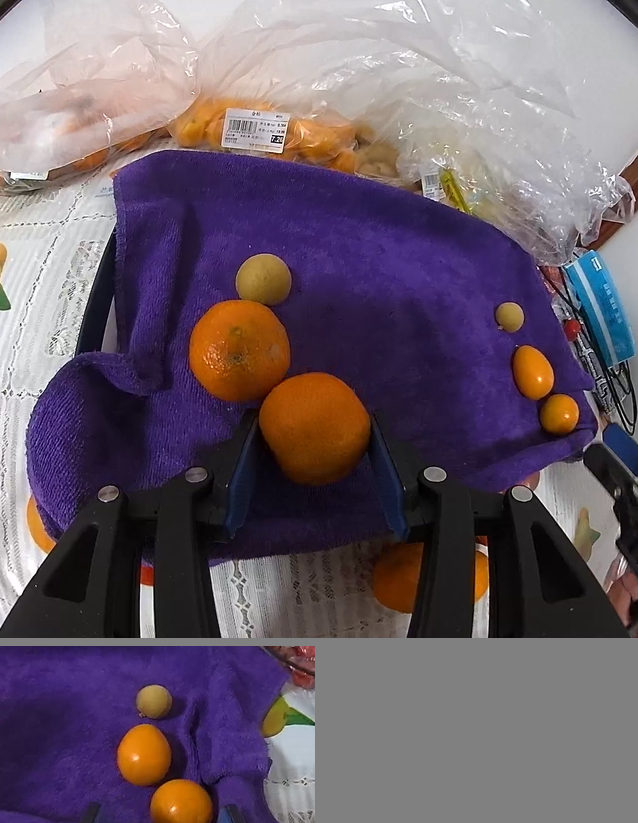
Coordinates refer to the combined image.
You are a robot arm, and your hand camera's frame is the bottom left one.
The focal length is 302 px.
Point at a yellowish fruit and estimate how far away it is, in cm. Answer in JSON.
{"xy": [153, 701], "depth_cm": 21.3}
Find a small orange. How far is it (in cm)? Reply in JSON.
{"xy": [181, 806], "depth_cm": 14.7}
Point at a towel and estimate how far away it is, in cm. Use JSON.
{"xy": [38, 675], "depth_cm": 26.5}
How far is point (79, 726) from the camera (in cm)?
22.1
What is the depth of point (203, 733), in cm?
20.5
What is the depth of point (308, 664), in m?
0.24
